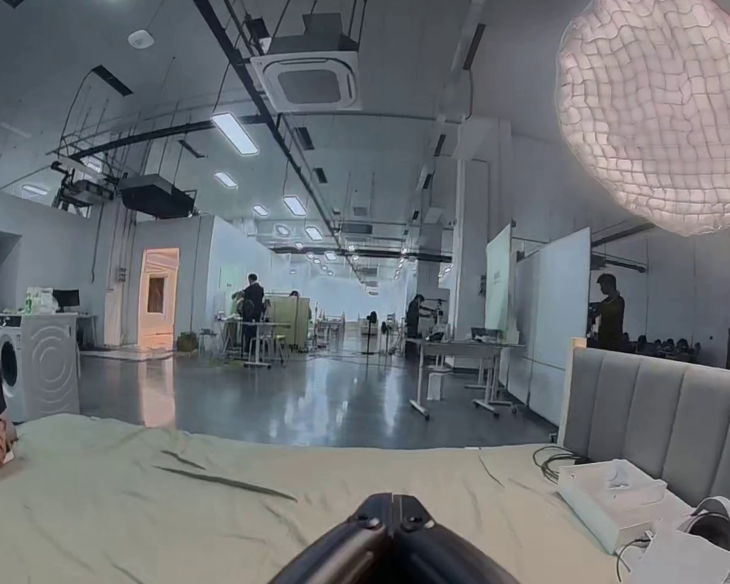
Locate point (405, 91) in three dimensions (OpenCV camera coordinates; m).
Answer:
(0.632, -3.575, 5.477)

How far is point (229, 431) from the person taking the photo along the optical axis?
2449mm

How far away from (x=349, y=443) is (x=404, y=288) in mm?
5268

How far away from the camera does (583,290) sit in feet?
7.991

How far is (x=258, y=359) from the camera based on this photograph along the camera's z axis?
224.93 inches

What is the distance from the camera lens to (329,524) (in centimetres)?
55.0

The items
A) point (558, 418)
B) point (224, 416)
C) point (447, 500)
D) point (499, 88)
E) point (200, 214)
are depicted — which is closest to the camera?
point (447, 500)

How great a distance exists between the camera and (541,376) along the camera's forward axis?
3.099m

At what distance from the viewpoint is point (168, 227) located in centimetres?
699.2

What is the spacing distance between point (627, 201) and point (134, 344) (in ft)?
27.137

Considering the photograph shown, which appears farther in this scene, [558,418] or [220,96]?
[220,96]

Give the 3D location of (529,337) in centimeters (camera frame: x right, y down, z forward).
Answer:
(185.0, 46.8, 355.8)

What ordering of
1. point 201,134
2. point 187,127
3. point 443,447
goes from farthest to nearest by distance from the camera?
point 201,134, point 187,127, point 443,447

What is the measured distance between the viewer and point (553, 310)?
2993 millimetres

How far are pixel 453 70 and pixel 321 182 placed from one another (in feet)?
14.711

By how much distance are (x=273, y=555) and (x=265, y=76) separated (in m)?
3.811

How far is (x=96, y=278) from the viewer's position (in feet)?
19.765

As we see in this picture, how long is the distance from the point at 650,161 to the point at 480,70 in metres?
5.004

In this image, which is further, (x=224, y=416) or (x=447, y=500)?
(x=224, y=416)

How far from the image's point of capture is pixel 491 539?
1.613 ft

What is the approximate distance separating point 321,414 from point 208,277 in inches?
194.26

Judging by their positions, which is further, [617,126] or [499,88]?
[499,88]

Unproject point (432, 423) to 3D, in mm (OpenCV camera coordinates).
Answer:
(601, 1171, 2873)
